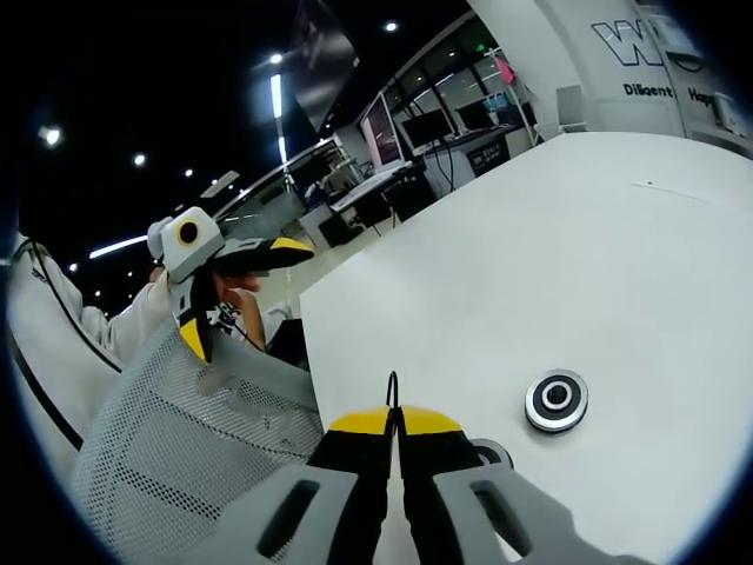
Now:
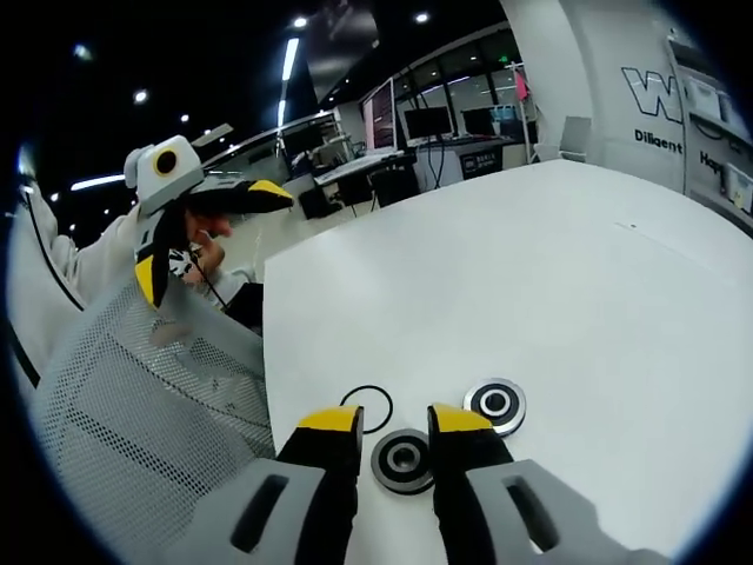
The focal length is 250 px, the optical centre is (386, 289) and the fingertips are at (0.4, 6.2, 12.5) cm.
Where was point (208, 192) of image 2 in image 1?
[232, 254]
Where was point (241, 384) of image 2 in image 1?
[295, 420]
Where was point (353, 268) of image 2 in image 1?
[388, 287]
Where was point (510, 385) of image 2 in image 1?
[569, 375]
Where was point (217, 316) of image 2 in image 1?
[259, 357]
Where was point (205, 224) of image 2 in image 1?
[232, 283]
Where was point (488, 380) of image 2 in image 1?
[548, 373]
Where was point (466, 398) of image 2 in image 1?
[527, 394]
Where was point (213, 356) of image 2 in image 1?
[262, 396]
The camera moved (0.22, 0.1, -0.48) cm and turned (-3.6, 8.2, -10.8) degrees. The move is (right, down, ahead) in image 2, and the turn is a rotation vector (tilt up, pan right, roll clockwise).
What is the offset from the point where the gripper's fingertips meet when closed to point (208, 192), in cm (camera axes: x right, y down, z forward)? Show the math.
Match in image 1: (232, 254)
Lens distortion: too large to triangulate
Depth ≈ 18.3 cm
Right of the camera ≈ -17.2 cm
Down from the camera ≈ -9.4 cm
Offset = (right, down, depth) − fingertips = (-17.2, -9.4, 18.3) − (0.4, 6.2, 12.5) = (-17.6, -15.6, 5.8) cm
Between the fingers? no
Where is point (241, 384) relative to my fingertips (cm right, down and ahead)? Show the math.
Match in image 1: (295, 420)
Lens distortion: too large to triangulate
Depth ≈ 24.4 cm
Right of the camera ≈ -17.1 cm
Down from the camera ≈ 11.1 cm
Offset = (right, down, depth) − fingertips = (-17.1, 11.1, 24.4) − (0.4, 6.2, 12.5) = (-17.5, 4.9, 11.9) cm
Between the fingers? no
